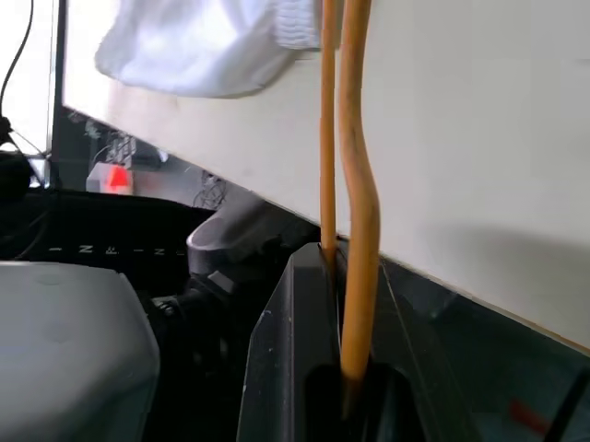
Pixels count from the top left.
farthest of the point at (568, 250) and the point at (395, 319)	The point at (568, 250)
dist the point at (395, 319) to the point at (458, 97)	9.9 centimetres
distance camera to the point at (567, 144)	10.8 centimetres
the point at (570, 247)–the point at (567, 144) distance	3.1 centimetres
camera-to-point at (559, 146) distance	10.9 centimetres
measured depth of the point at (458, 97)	12.9 centimetres
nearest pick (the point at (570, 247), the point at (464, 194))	The point at (570, 247)
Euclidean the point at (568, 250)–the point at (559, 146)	3.2 centimetres
